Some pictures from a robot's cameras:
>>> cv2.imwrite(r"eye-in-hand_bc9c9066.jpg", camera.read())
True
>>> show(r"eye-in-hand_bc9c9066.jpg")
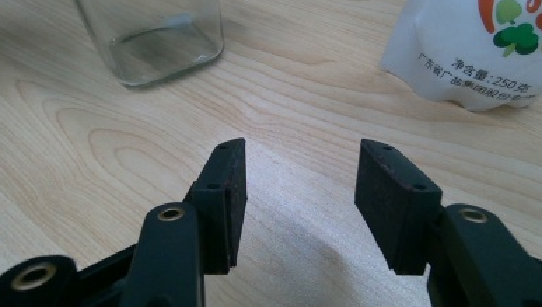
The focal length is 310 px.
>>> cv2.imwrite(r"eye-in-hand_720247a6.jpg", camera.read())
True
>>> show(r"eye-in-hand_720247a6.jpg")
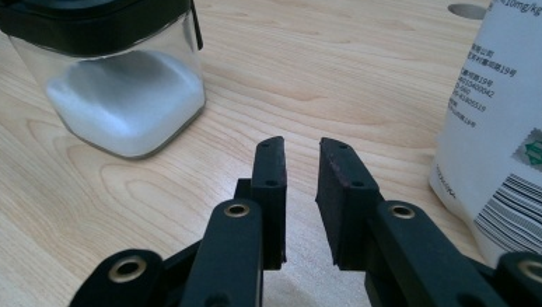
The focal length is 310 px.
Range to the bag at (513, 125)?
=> Approximately 10.5cm
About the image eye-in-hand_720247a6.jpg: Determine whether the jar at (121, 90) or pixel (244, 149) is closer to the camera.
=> The jar at (121, 90)
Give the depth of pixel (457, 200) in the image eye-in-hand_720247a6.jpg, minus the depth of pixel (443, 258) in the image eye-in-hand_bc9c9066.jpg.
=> 7.3cm
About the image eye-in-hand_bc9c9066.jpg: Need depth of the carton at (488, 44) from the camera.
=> Approximately 13.7cm
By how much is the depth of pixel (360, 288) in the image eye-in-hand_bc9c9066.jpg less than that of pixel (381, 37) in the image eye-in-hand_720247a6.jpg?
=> 17.8cm
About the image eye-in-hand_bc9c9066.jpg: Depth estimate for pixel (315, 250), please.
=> Approximately 12.2cm
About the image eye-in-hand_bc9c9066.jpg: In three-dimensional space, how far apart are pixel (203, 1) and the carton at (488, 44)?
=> Approximately 15.1cm
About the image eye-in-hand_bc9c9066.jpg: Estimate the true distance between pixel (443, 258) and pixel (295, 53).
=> Approximately 17.0cm
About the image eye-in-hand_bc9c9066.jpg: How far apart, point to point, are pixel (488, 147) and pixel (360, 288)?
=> Approximately 10.3cm
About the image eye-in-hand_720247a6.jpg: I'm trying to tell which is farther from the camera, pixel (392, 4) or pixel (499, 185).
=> Pixel (392, 4)
